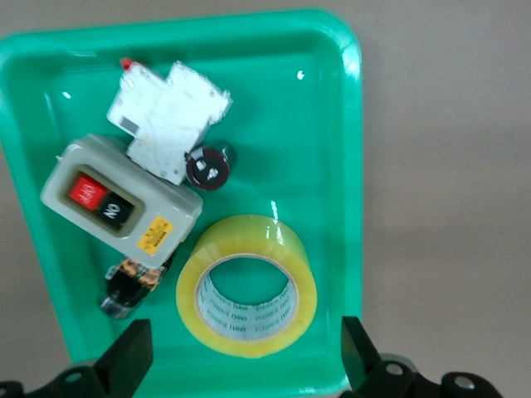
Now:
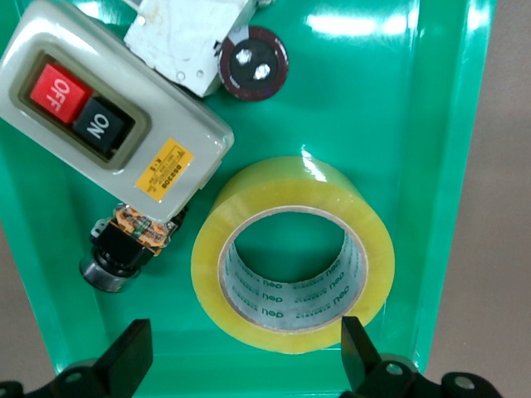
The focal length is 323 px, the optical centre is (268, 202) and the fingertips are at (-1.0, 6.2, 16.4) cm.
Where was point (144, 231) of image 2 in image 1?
[143, 274]
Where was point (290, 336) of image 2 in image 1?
[250, 345]
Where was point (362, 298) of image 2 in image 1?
[297, 314]
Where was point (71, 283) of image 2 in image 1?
[91, 313]
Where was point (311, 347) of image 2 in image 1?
[266, 352]
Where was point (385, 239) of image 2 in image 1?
[309, 276]
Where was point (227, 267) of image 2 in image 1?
[203, 296]
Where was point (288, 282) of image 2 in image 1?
[252, 304]
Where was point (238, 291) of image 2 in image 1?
[211, 313]
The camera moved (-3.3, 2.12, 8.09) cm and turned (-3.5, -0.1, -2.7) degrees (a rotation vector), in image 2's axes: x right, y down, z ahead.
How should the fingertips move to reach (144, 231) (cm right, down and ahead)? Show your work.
In image 1: (143, 274)
Lens distortion: small
Corrected for the turn = (143, 274) rotated by (3.5, 0.1, 2.7) degrees = (142, 248)
Shift in y = 248 - 231 = 17 px
Pixels from centre = 248 - 202 = 46 px
Depth = (focal length * move down - pixels from centre * move ahead) / shift = (323 * 2.12 - 46 * 8.09) / 17 = (684.76 - 372.14) / 17 = 312.62 / 17 = 18.4 cm
Right of the camera = (x - centre x) * depth / focal length = (144 - 268) * 18.4 / 323 = -7.1 cm
Down from the camera = (y - centre y) * depth / focal length = (231 - 202) * 18.4 / 323 = 1.7 cm
Offset = (right, down, depth) - fingertips = (-7.1, 1.7, 18.4) - (-1.0, 6.2, 16.4) = (-6.1, -4.5, 2.0) cm
Would closing now pinch that exact spot? no
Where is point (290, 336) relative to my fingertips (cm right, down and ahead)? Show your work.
In image 1: (250, 345)
Lens distortion: small
Corrected for the turn = (250, 345) rotated by (3.5, 0.1, 2.7) degrees = (245, 321)
Shift in x = 245 - 290 = -45 px
Pixels from centre = 245 - 268 = -23 px
Depth = (focal length * move right - pixels from centre * move ahead) / shift = (323 * (-3.3) - (-23) * 8.09) / (-45) = (-1065.9 - (-186.07)) / (-45) = -879.83 / (-45) = 19.6 cm
Right of the camera = (x - centre x) * depth / focal length = (290 - 268) * 19.6 / 323 = 1.3 cm
Down from the camera = (y - centre y) * depth / focal length = (336 - 202) * 19.6 / 323 = 8.1 cm
Offset = (right, down, depth) - fingertips = (1.3, 8.1, 19.6) - (-1.0, 6.2, 16.4) = (2.3, 1.9, 3.2) cm
Would closing now pinch that exact spot? no
